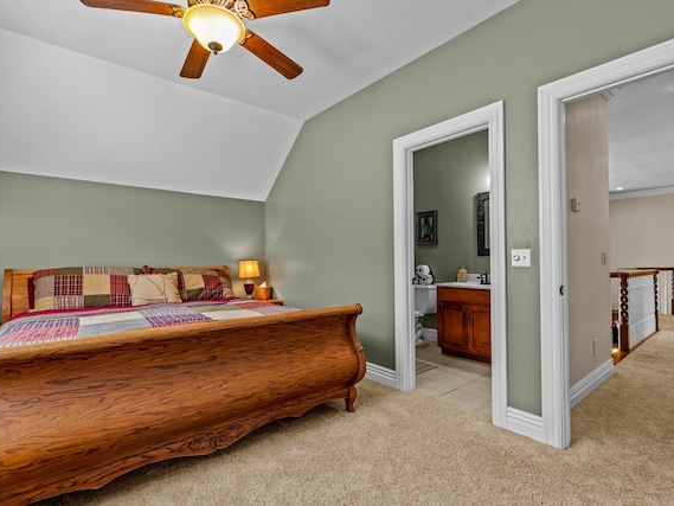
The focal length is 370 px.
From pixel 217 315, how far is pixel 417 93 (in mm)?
2219

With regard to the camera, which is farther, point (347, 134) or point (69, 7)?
point (347, 134)

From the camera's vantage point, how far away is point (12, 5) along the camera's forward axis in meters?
2.15

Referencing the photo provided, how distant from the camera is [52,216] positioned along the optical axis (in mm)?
3466

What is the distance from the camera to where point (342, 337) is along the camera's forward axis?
249cm

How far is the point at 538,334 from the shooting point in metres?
2.16

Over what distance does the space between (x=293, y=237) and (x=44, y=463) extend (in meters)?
3.05

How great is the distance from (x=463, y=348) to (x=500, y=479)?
2.17 meters

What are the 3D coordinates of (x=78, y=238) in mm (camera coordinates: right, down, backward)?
(-2574, -142, -3591)

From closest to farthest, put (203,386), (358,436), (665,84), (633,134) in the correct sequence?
(203,386)
(358,436)
(665,84)
(633,134)

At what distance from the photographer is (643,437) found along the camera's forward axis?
220 centimetres

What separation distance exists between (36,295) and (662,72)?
4.53 metres

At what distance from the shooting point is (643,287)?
4660mm

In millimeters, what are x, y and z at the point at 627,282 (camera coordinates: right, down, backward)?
(3135, 320, -4107)

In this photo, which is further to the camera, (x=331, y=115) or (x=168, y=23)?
(x=331, y=115)

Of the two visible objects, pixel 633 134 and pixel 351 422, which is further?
pixel 633 134

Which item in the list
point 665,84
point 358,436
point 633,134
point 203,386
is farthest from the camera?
point 633,134

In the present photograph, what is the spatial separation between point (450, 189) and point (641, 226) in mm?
5809

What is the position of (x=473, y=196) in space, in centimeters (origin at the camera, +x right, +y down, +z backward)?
(166, -70, -458)

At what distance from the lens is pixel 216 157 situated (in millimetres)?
4065

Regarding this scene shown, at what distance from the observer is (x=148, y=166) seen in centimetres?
382

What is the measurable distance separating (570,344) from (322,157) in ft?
8.66

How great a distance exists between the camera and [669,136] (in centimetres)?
448
